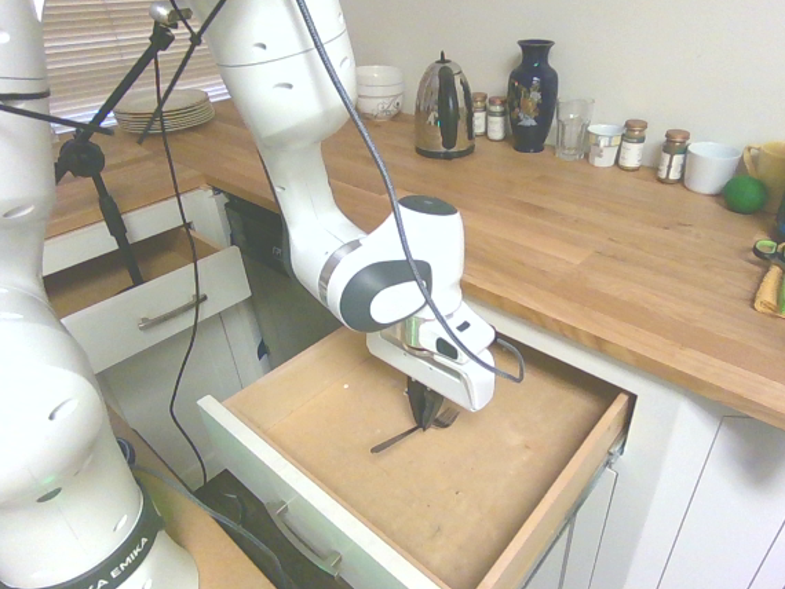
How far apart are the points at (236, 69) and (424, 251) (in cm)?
25.8
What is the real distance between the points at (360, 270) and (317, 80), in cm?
19.4
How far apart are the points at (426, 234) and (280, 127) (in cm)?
19.9
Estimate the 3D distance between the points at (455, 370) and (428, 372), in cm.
4.6
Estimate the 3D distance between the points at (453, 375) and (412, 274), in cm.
16.8
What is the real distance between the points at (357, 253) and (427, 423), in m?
0.305
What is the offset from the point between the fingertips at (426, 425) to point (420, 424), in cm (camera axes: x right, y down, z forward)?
-0.8, -0.5, -1.0
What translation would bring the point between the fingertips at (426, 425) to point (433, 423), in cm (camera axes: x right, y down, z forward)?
1.0, -0.6, -0.8
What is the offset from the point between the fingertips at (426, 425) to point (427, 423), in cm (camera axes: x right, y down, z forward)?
0.3, -1.1, -2.5
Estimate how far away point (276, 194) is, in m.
0.579
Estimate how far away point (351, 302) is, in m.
0.546
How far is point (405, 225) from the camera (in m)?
0.578
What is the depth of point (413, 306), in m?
0.582
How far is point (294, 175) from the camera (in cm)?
56.5
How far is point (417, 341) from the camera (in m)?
0.651
